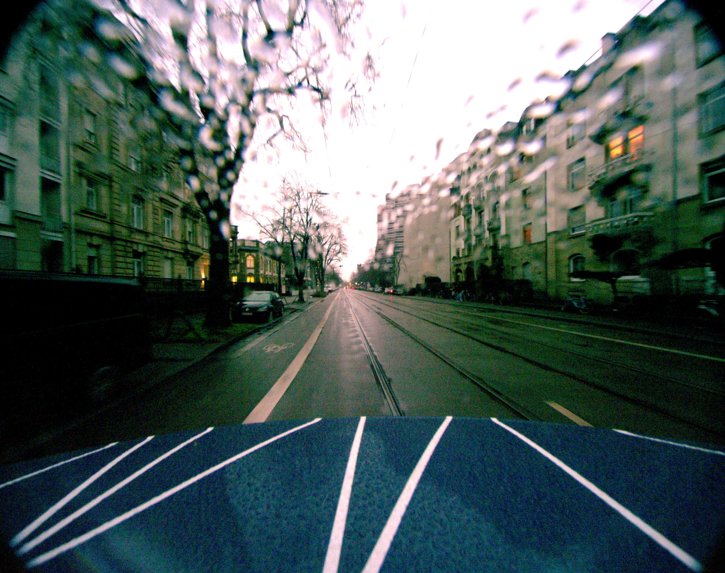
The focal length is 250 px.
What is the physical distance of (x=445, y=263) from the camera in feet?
157

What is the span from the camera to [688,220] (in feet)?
42.9

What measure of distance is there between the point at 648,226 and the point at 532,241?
10.1 meters

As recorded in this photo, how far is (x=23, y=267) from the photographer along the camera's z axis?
11427 mm

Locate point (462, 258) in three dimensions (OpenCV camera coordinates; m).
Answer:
(13.03, -4.03, 33.77)

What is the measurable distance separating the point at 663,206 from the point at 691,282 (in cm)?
565

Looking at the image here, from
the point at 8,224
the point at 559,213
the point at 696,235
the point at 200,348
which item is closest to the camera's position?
the point at 200,348

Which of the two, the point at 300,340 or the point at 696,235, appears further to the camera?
the point at 696,235

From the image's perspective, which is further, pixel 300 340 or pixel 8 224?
pixel 8 224

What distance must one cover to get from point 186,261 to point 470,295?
86.3 feet

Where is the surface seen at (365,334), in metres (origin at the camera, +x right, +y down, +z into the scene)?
(0.04, 1.58, 8.93)

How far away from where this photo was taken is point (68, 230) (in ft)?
43.8

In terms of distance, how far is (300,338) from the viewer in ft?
27.8

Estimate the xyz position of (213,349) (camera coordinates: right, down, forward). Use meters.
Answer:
(-4.09, 1.63, 6.93)

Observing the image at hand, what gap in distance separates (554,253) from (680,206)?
7.85 m

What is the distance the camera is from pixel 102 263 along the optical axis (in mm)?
15195

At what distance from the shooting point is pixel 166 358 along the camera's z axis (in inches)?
241

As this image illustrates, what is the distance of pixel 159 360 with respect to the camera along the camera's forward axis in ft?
19.4

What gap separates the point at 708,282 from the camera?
10.4m

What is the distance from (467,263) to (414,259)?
38.1m

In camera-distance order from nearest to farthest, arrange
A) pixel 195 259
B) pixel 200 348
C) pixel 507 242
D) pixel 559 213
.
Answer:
pixel 200 348, pixel 559 213, pixel 195 259, pixel 507 242

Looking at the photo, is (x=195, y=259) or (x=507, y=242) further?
(x=507, y=242)

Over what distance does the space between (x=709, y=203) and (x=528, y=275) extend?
1247 centimetres
